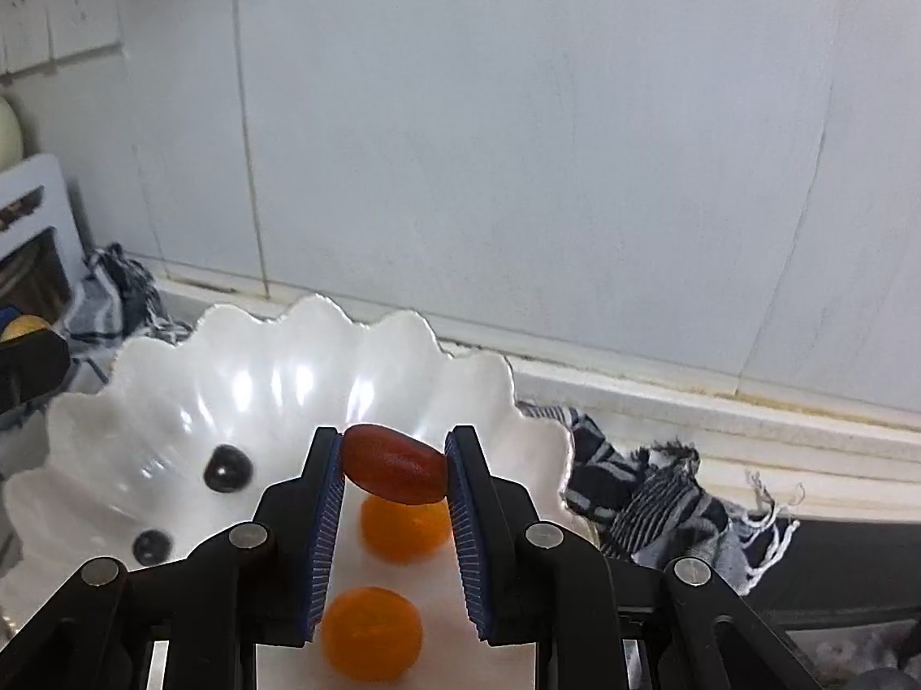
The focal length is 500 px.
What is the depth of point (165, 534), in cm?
23.2
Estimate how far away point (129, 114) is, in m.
0.316
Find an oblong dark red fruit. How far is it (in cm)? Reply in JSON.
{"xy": [393, 463], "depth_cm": 11.1}
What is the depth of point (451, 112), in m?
0.248
